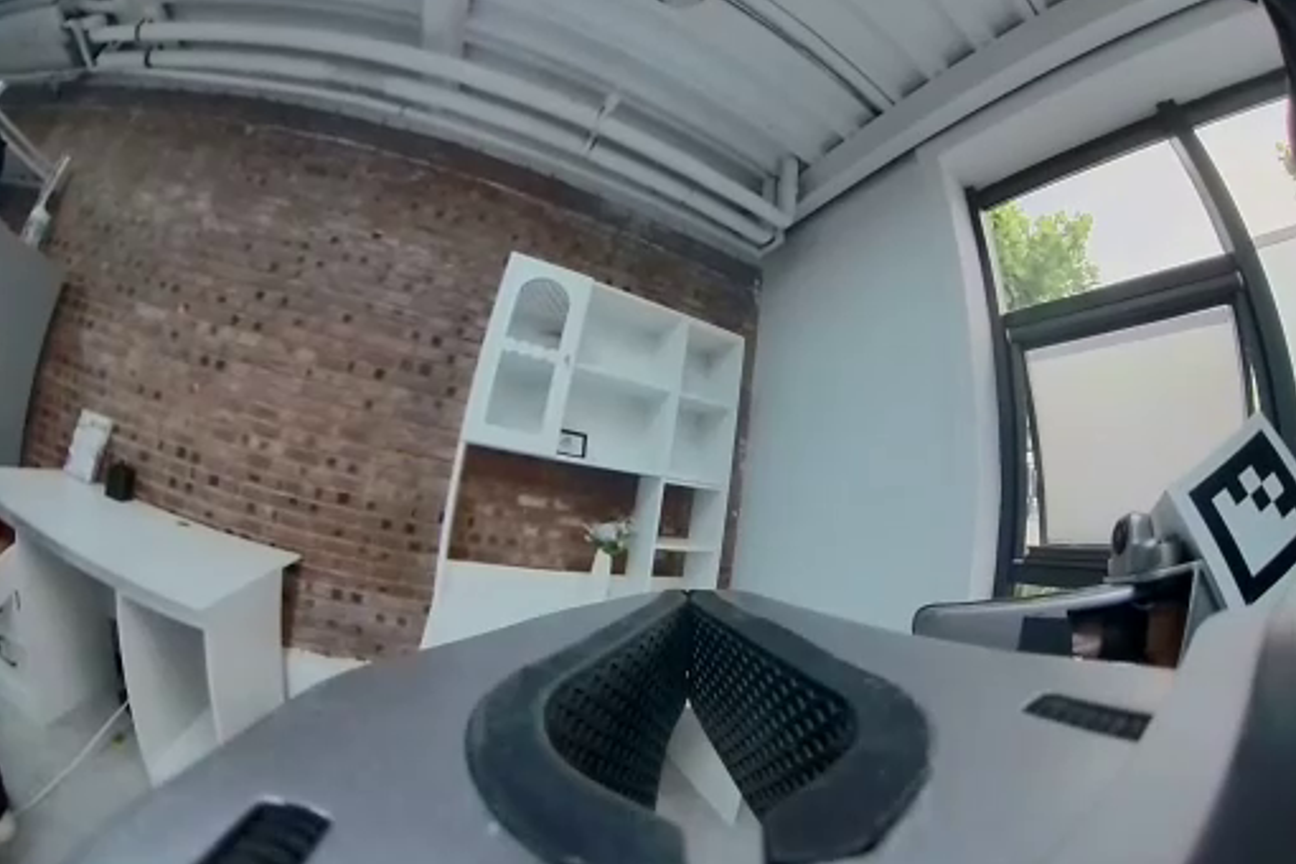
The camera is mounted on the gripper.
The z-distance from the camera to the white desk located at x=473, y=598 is 107 cm.
